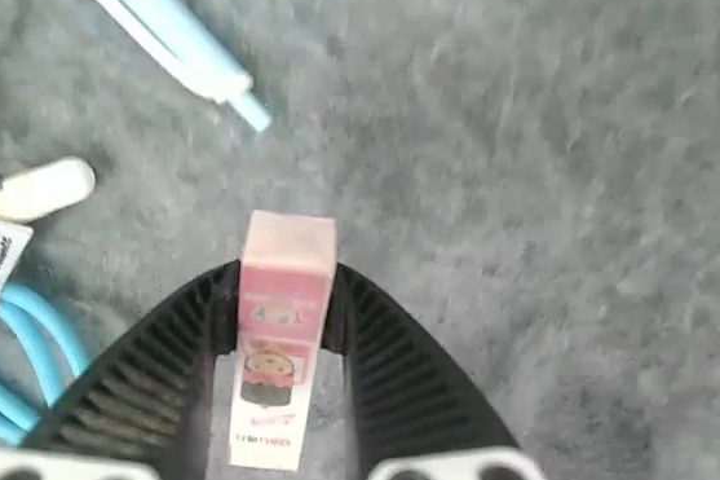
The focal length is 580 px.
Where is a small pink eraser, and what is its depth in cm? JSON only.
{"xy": [290, 252], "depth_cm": 11.3}
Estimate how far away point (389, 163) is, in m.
0.16
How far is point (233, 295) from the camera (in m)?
0.12
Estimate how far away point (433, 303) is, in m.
0.17
